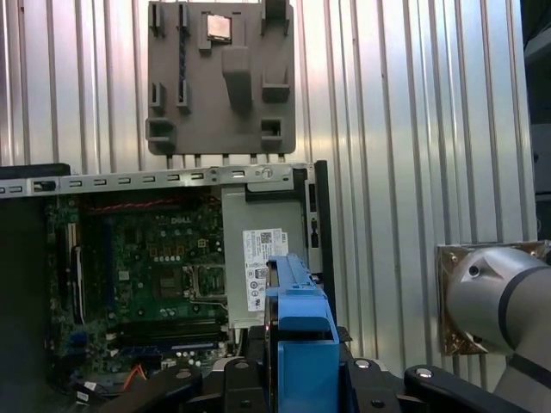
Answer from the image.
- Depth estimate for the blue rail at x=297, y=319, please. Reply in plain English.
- From where the picture was taken, the blue rail at x=297, y=319 is about 120 millimeters away.
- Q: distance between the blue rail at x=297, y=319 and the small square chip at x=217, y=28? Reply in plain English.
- Measured in 3D, the distance from the blue rail at x=297, y=319 to the small square chip at x=217, y=28 is 469 millimeters.
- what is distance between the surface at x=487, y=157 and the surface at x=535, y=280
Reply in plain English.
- The straight-line distance between the surface at x=487, y=157 and the surface at x=535, y=280 is 203 millimeters.
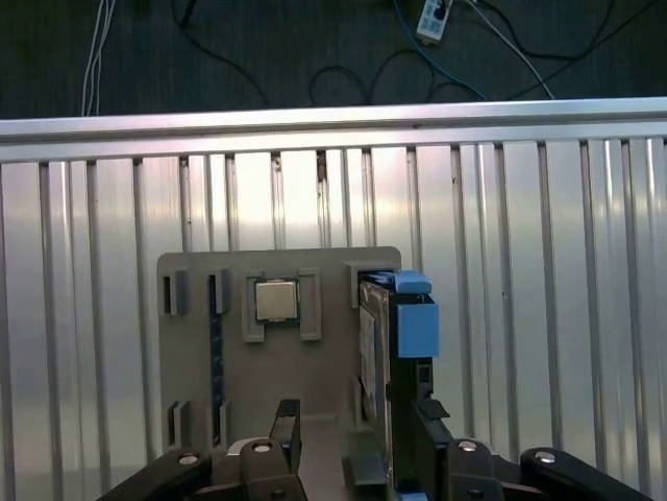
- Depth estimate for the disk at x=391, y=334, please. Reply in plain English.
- From where the picture was taken, the disk at x=391, y=334 is about 205 millimeters away.
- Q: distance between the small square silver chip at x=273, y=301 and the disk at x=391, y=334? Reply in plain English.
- Measured in 3D, the distance from the small square silver chip at x=273, y=301 to the disk at x=391, y=334 is 153 millimeters.
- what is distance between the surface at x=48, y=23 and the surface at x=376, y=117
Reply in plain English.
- The straight-line distance between the surface at x=48, y=23 and the surface at x=376, y=117 is 1312 millimeters.
